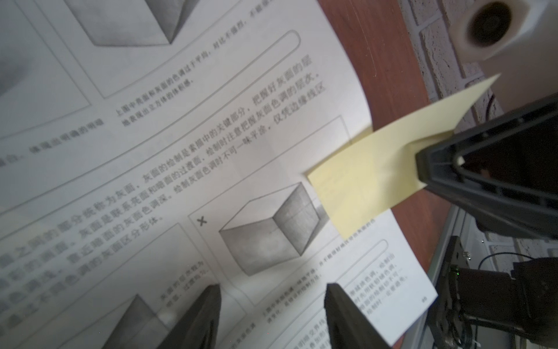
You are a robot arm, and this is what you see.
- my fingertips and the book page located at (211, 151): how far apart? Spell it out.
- seven centimetres
